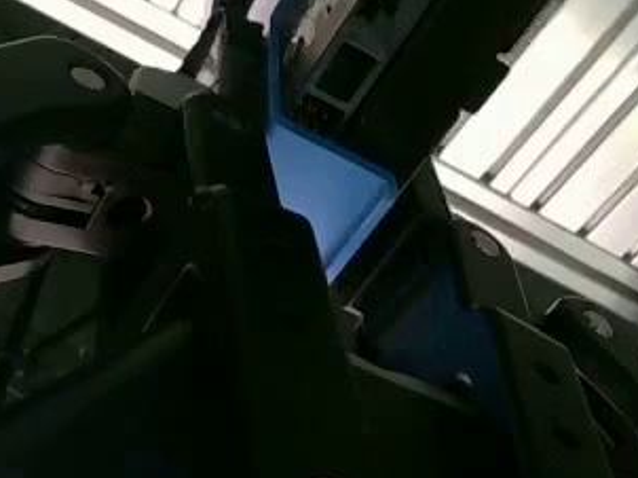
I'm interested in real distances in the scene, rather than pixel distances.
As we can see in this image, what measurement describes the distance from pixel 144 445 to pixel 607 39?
46.6 cm

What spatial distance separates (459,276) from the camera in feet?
0.381

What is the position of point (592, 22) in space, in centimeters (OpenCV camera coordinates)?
(15.4, -12.2, 47.5)

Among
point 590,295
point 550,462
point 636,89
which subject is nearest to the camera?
point 550,462

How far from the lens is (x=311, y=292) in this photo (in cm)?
8.7

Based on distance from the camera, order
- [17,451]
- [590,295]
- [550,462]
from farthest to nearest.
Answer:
[590,295] > [550,462] > [17,451]

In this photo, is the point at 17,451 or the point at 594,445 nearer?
the point at 17,451

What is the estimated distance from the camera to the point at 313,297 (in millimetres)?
87

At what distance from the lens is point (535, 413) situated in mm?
91

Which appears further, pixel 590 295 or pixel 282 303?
pixel 590 295

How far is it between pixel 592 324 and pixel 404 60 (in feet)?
0.150

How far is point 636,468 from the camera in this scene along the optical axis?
0.107 meters

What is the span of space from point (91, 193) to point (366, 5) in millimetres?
44

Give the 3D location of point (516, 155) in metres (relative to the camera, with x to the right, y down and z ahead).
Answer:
(0.121, -0.052, 0.524)

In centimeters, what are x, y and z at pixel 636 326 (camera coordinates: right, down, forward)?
(21.8, 5.9, 60.2)

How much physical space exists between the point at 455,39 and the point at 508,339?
0.127ft

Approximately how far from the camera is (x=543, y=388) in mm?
96

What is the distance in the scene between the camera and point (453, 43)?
0.360 feet

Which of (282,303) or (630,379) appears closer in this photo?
(282,303)

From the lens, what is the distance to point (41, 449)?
0.066 m

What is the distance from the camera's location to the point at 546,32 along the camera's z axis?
0.477 m

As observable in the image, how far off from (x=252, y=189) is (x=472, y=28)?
3.6cm
